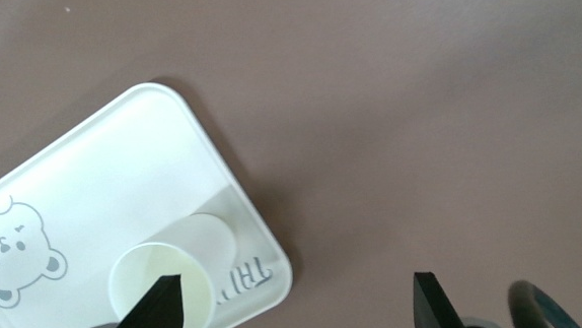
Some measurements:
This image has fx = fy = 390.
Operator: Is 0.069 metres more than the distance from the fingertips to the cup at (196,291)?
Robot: No.
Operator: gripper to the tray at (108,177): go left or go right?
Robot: left
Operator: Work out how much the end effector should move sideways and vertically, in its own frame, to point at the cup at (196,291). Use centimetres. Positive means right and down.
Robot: -7.3, 5.3
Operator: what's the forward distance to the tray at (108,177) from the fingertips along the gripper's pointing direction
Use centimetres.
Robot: 17.8
